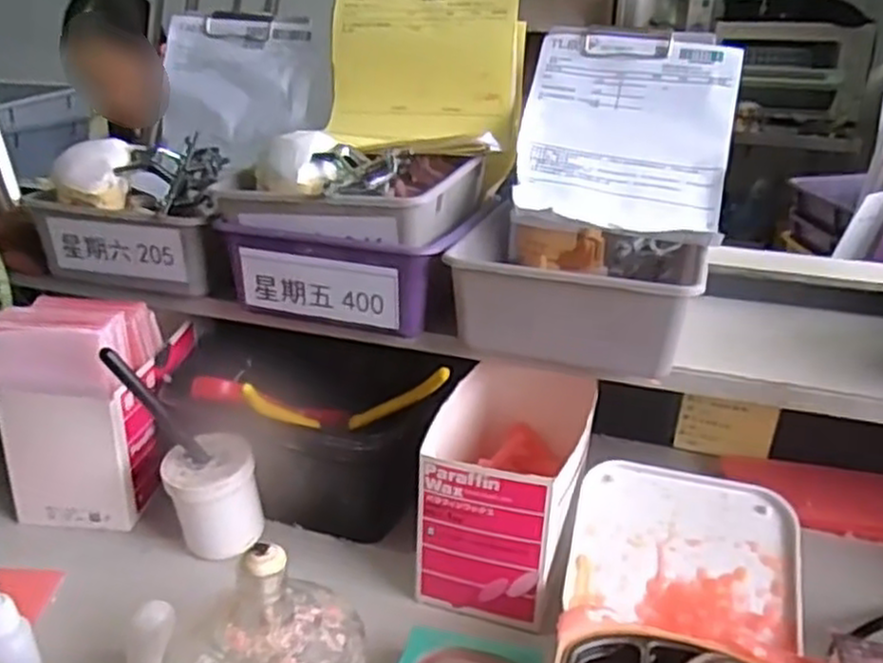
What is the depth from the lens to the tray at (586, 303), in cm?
51.2
